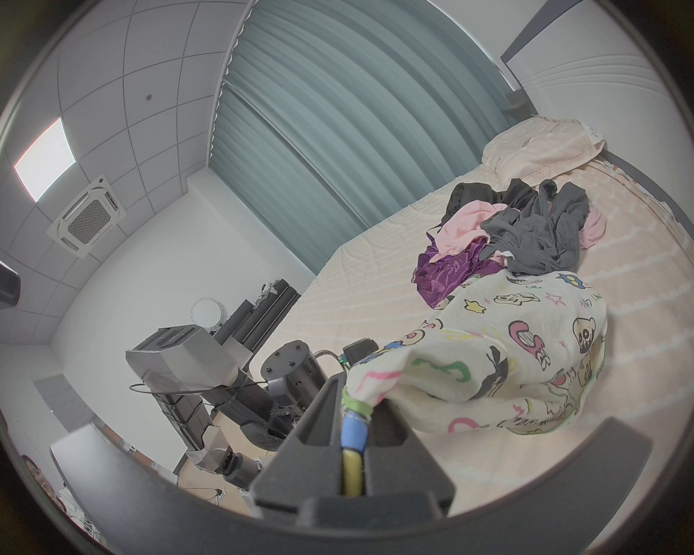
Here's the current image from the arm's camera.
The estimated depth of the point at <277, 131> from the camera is 1.59m.
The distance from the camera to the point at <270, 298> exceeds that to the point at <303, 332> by 1.81m.
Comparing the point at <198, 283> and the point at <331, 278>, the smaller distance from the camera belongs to the point at <331, 278>.
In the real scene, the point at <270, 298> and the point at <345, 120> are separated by 2.48m, point to point.
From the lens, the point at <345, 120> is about 1.28m away.
